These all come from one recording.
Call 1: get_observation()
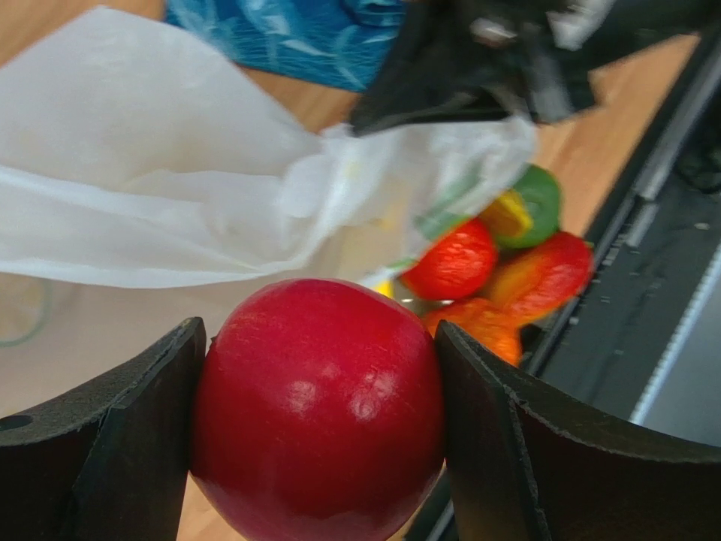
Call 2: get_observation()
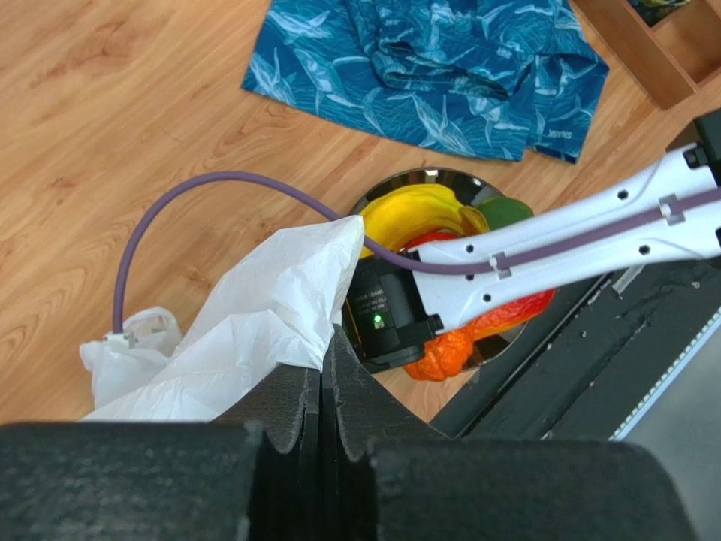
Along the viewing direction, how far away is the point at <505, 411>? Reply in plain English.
The point at <505, 411> has a depth from the camera of 21.4 inches.

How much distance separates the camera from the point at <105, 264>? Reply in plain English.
Looking through the camera, the point at <105, 264> is about 19.8 inches away.

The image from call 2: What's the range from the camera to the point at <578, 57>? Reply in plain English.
The camera sees the point at <578, 57> at a depth of 23.3 inches.

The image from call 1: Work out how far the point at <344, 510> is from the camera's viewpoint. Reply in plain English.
The camera sees the point at <344, 510> at a depth of 4.1 inches.

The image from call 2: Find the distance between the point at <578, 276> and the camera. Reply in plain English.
As far as I can tell, the point at <578, 276> is 12.0 inches from the camera.

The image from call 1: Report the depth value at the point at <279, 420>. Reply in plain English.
The range from the camera to the point at <279, 420> is 4.1 inches.

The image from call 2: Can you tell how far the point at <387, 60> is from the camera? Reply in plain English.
Looking through the camera, the point at <387, 60> is about 21.7 inches away.

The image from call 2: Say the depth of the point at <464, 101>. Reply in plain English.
From the lens, the point at <464, 101> is about 22.3 inches away.

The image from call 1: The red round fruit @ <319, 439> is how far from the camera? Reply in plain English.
The z-distance from the camera to the red round fruit @ <319, 439> is 4.1 inches.

